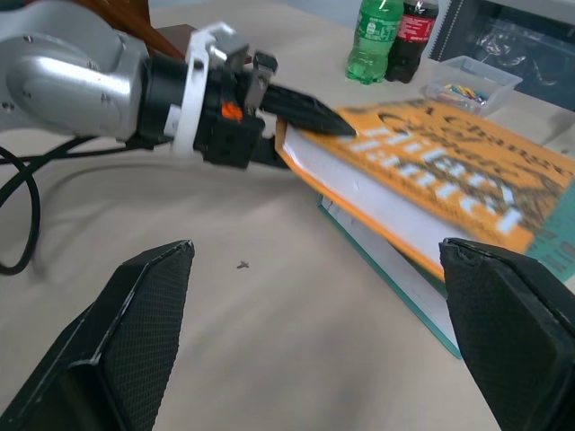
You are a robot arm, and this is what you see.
Input: How far from the camera would you say the surface at (488, 118) is? Answer in a sentence.
Output: Its depth is about 0.481 meters.
Input: How far is the surface at (456, 137) from me, looking through this camera? Tell me briefly.
Output: Maybe 0.303 meters.
Input: From this vantage point, how far off is the surface at (565, 216)? Tell me briefly.
Output: Close to 0.296 meters.
Input: If you stretched a string from the surface at (488, 118) straight to the surface at (123, 379), how long would it be? Answer in a sentence.
Output: They're about 0.547 meters apart.
Input: Is the surface at (406, 281) or is the surface at (123, 379) the farther one from the camera? Answer in a sentence.
Output: The surface at (406, 281) is further.
Input: The surface at (136, 321) or the surface at (522, 227): which one is farther away from the camera? Answer in a sentence.
Output: It's the surface at (522, 227).
Input: What is the direct line distance between the surface at (522, 227) and the surface at (406, 281)? Tell me briefly.
Output: Best guess: 0.079 meters.
